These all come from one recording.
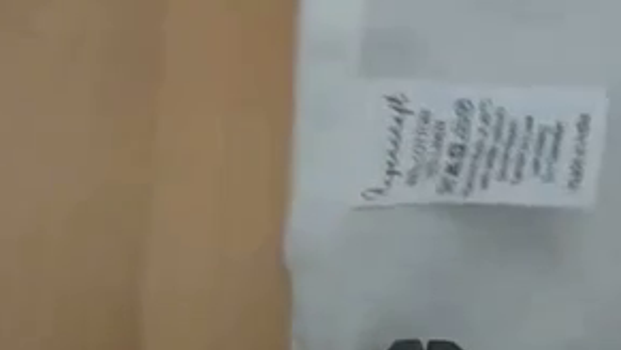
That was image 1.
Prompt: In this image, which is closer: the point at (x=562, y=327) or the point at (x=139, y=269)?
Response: The point at (x=562, y=327).

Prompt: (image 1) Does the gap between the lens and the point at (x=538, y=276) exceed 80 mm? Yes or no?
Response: Yes.

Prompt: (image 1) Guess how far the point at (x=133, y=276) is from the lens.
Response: 134 mm.

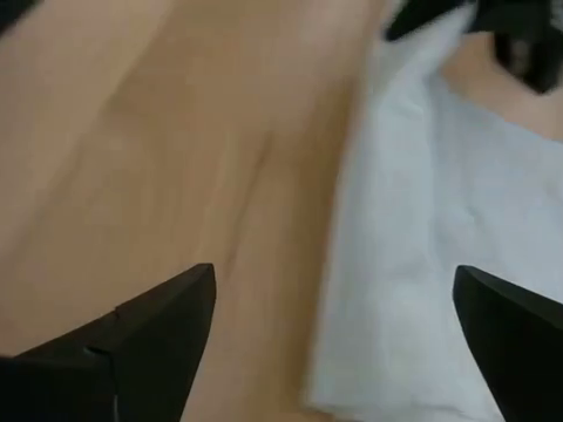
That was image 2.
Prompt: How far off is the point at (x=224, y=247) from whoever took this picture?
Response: 149 mm.

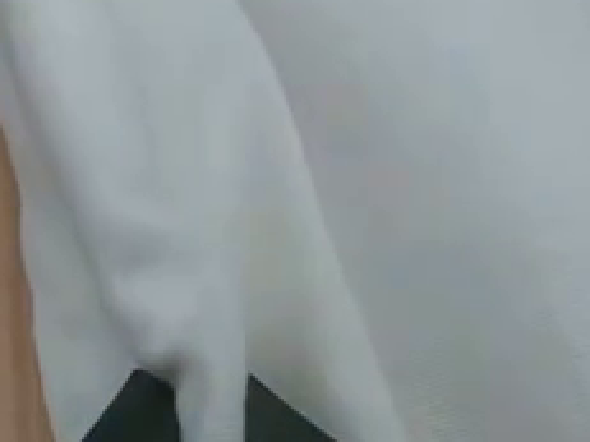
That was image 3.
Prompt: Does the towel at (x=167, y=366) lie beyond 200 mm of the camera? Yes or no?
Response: No.

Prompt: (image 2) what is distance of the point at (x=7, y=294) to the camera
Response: 114 mm.

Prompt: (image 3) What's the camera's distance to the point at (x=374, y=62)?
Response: 133 mm.

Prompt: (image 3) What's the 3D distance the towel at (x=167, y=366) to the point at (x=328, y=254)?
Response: 28 mm.

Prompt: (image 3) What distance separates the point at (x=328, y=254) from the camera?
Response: 116 mm.

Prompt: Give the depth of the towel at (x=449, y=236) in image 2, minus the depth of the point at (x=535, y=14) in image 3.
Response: 74 mm.

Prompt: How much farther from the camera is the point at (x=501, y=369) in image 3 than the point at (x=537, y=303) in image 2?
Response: 28 mm.

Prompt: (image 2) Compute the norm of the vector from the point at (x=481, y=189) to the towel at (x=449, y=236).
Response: 57 mm.

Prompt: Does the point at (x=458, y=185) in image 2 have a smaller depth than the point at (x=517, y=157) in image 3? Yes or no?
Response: No.

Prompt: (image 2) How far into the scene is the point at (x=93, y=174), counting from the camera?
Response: 141 mm.

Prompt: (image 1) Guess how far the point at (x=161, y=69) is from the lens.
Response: 149 mm.

